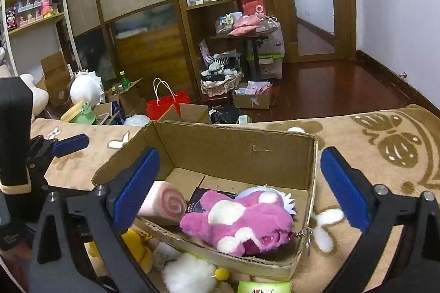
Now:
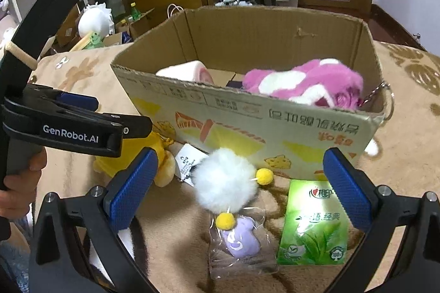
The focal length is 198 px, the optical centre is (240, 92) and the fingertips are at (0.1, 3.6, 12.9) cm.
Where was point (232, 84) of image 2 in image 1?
[198, 193]
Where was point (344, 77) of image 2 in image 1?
[272, 221]
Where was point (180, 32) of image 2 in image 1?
[150, 142]
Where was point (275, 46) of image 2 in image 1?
[234, 157]
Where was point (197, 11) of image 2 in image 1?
[163, 123]
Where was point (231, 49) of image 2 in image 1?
[198, 157]
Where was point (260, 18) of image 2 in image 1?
[216, 135]
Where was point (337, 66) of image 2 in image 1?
[269, 208]
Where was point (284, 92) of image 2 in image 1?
[222, 229]
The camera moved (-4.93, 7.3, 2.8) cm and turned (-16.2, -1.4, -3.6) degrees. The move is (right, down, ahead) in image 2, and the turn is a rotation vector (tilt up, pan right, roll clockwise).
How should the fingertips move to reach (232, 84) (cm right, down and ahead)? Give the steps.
In image 1: (198, 193)
Lens distortion: too large to triangulate
Depth by eye: about 25.4 cm
Right of the camera = (x - centre x) * depth / focal length = (232 - 240) * 25.4 / 198 = -1.0 cm
Down from the camera = (y - centre y) * depth / focal length = (84 - 92) * 25.4 / 198 = -1.0 cm
From the fingertips = (right, down, depth) - fingertips = (-1.0, -1.0, 25.4) - (0.1, 3.6, 12.9) = (-1.1, -4.6, 12.5) cm
Between the fingers? no
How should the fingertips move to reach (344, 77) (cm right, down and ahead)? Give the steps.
In image 1: (272, 221)
Lens distortion: too large to triangulate
Depth by eye: about 12.4 cm
Right of the camera: about 7.2 cm
Down from the camera: about -1.1 cm
From the fingertips = (right, down, depth) - fingertips = (7.2, -1.1, 12.4) - (0.1, 3.6, 12.9) = (7.1, -4.7, -0.5) cm
Between the fingers? no
